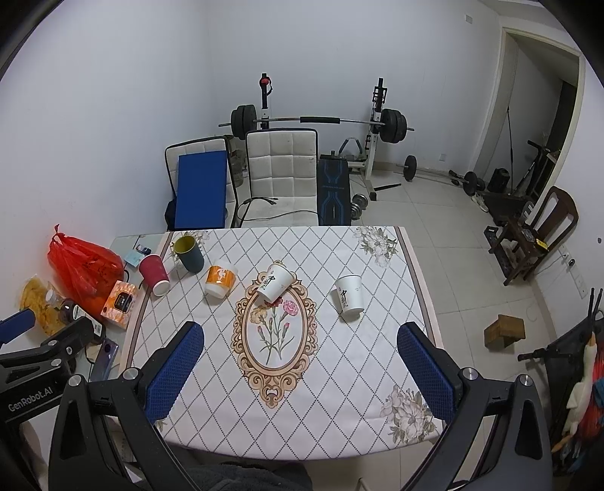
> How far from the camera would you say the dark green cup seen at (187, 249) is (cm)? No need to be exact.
approx. 62 cm
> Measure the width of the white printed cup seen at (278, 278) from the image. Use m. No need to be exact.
approx. 0.06 m
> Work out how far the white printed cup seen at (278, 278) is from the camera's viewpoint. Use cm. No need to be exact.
approx. 57 cm
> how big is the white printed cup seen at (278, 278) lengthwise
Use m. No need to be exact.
approx. 0.09 m
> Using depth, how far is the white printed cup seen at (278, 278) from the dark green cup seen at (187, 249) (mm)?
approx. 286 mm
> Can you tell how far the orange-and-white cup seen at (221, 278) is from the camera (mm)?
approx. 565 mm
